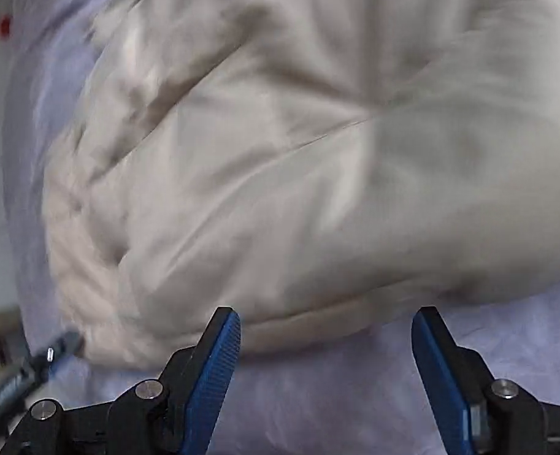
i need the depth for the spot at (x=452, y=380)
About 7.7cm.

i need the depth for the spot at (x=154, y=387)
About 8.1cm.

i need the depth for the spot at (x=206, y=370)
About 9.1cm.

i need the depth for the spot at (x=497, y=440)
About 5.8cm.

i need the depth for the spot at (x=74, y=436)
About 6.7cm.

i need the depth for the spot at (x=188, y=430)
About 7.1cm.

